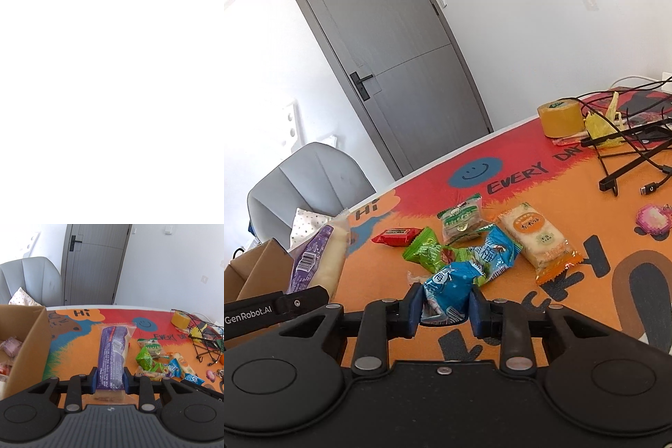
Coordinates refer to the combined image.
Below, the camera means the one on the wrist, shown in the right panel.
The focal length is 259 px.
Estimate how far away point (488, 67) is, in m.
1.314
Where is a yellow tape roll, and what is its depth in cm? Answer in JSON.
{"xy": [560, 117], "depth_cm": 35.6}
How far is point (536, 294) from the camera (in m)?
0.197
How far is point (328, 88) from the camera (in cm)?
143.5
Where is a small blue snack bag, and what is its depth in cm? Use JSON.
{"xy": [449, 288], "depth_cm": 12.6}
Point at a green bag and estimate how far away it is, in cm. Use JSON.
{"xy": [428, 253], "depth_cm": 25.1}
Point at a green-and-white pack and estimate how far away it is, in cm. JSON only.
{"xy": [463, 221], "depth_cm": 27.7}
